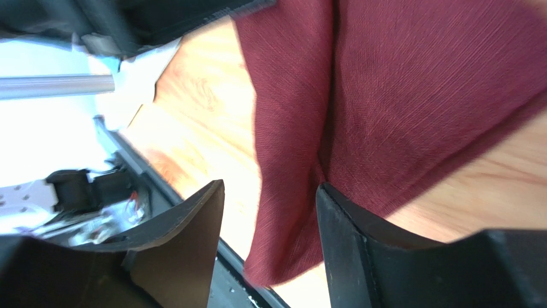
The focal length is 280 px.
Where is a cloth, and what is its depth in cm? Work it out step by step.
Pixel: (398, 81)
Edges: (255, 143), (505, 135)
Span in the image = sqrt((505 - 255)^2 + (143 - 135)^2) = 250 px
Actual span ≈ 12.6 cm
Depth = focal length * actual span / span in the image = 280 * 12.6 / 250 = 14.1 cm
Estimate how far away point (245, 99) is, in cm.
23.6
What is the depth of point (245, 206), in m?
0.27
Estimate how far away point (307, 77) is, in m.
0.16
